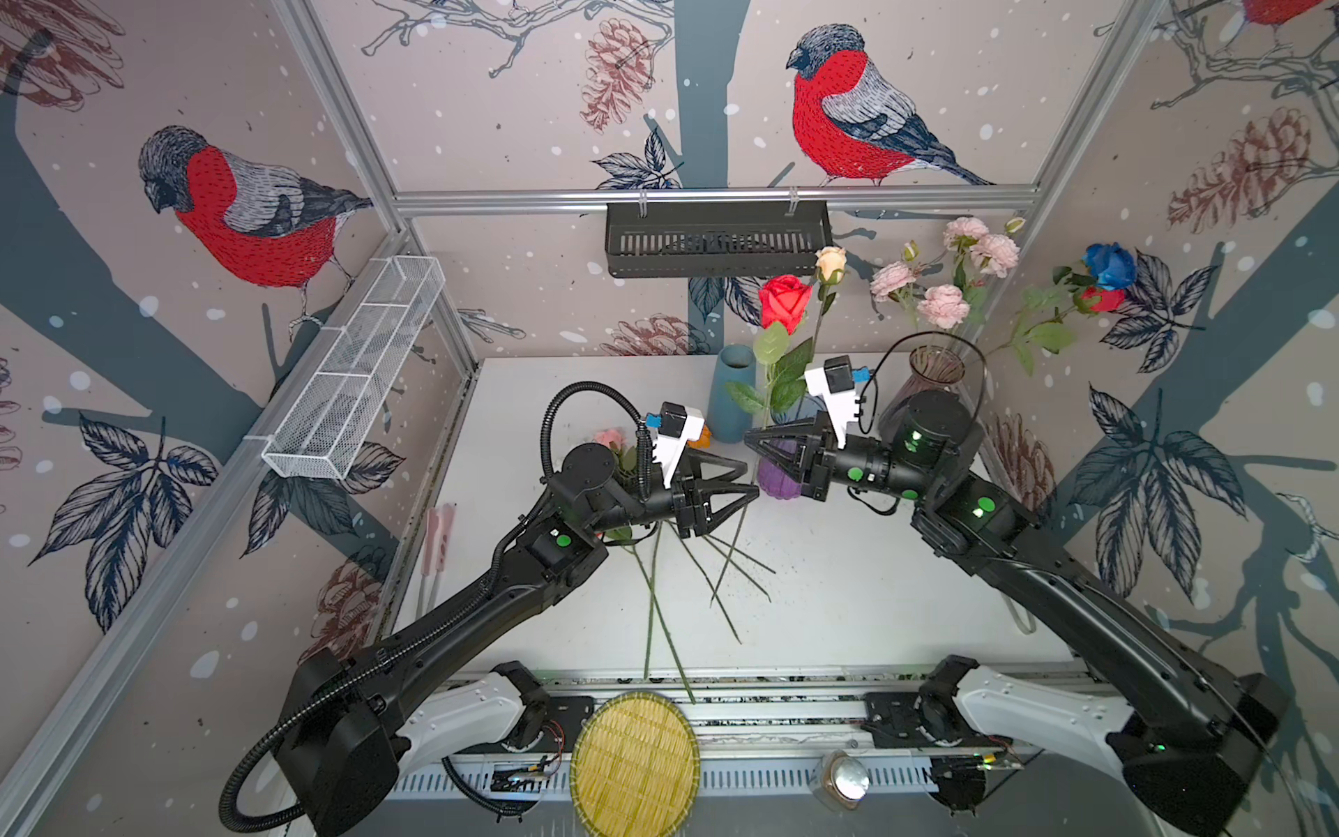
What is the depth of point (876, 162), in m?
0.944
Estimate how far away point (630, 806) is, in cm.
67.5
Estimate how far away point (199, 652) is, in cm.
59.9
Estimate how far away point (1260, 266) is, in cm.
58.2
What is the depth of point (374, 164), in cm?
89.2
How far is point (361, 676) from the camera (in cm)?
41.4
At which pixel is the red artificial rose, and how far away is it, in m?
(1040, 324), 0.814 m
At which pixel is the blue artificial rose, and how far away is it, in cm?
(1111, 266), 72.9 cm
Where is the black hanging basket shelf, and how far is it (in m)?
(695, 236), 1.103 m
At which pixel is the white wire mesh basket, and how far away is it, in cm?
(318, 444), 70.2 cm
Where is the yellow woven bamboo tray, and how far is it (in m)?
(635, 765), 0.704 m
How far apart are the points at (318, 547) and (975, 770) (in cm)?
101.4
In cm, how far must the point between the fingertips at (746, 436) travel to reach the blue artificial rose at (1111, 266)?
60.4
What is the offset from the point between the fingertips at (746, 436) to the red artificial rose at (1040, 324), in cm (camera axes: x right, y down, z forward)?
49.8, -16.6, 21.7
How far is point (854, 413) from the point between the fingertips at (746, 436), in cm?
12.5
